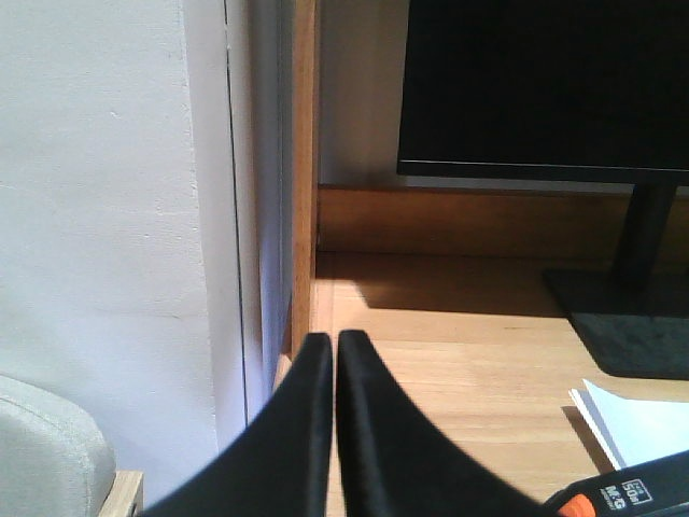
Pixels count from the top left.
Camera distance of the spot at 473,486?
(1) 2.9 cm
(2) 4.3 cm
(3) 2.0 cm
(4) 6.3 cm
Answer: 4
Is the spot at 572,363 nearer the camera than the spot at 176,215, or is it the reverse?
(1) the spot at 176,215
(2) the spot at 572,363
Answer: 1
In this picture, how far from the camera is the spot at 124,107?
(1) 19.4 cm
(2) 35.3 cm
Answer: 2
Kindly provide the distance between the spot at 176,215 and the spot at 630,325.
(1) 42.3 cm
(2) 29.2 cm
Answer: 1
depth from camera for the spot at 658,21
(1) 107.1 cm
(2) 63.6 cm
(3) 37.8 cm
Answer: 3
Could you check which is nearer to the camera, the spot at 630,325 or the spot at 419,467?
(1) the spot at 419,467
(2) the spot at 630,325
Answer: 1
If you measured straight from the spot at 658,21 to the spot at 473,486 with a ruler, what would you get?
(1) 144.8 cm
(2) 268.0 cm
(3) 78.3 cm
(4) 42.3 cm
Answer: 4
